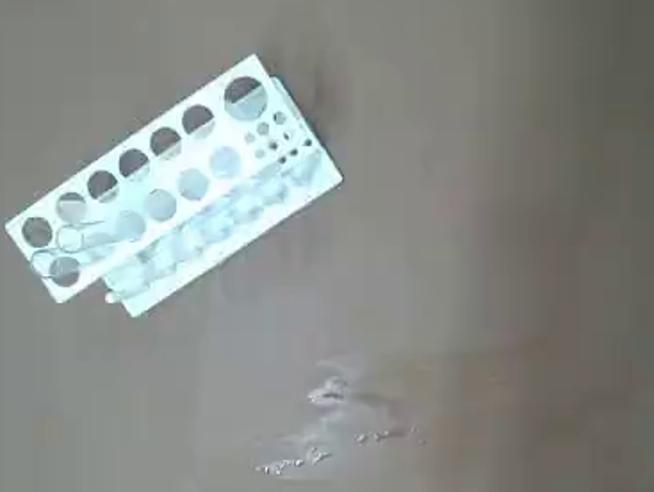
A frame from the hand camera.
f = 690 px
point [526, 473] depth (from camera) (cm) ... 59
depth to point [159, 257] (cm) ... 61
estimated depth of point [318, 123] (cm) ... 59
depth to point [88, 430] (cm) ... 64
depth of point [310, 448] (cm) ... 61
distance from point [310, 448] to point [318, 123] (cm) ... 28
